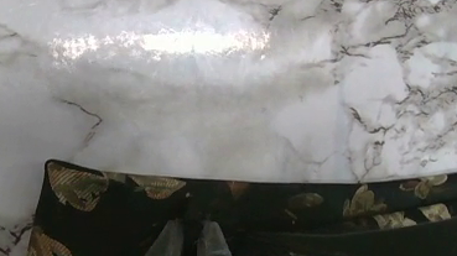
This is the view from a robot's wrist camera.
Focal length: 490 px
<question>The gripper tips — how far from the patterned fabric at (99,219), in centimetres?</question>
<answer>3.5cm.</answer>
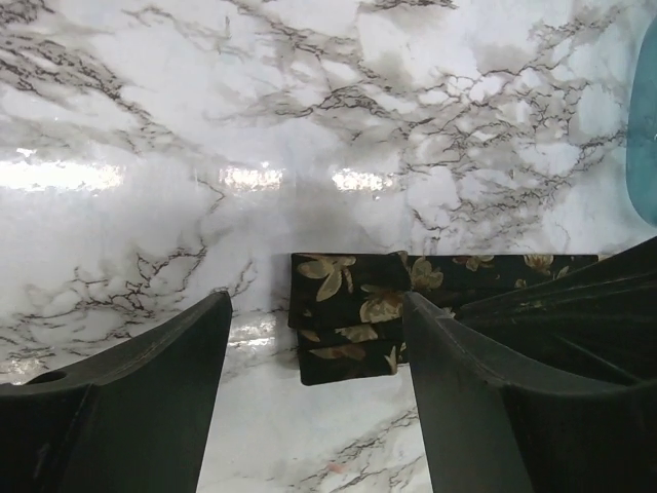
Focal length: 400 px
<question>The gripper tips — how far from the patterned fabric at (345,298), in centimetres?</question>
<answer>4.9cm.</answer>
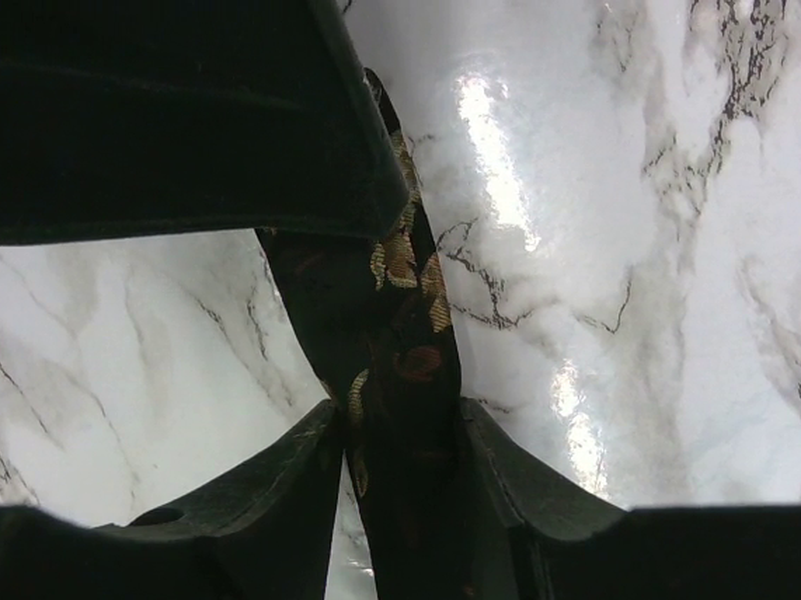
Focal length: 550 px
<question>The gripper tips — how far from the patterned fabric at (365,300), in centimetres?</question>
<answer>3.3cm.</answer>
